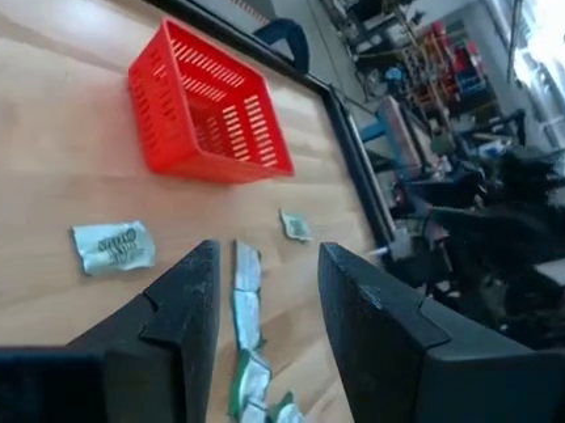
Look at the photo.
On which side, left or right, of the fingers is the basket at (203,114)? left
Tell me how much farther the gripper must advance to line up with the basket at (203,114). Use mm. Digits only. 322
